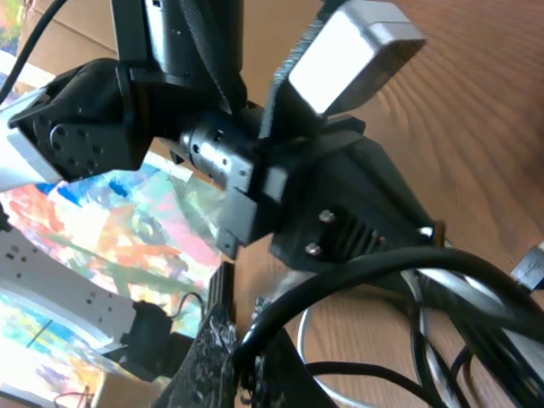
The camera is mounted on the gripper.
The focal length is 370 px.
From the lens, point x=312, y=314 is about 16 inches away.
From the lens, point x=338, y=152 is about 7 inches away.
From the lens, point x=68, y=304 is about 16 inches away.
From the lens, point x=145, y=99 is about 8 inches away.
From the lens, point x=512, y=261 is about 10 inches away.
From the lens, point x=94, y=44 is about 31 inches away.
